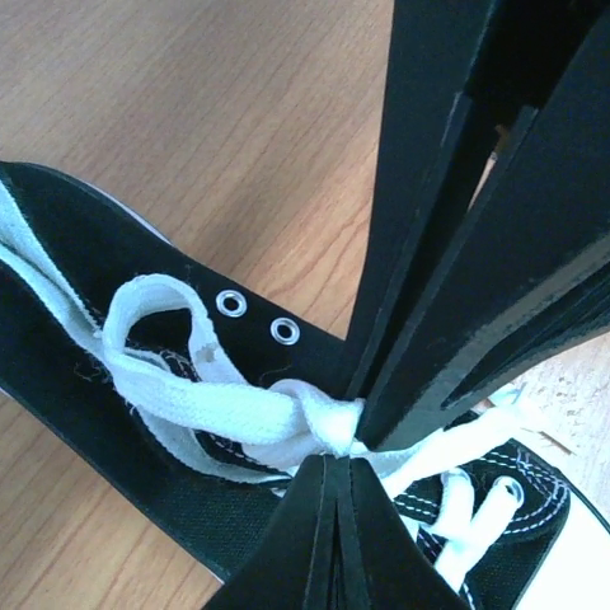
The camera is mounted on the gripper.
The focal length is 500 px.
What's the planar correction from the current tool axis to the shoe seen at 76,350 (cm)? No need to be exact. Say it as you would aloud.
Seven centimetres left, one centimetre up
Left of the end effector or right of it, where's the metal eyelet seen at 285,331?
Left
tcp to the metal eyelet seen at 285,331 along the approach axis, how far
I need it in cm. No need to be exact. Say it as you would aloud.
Six centimetres
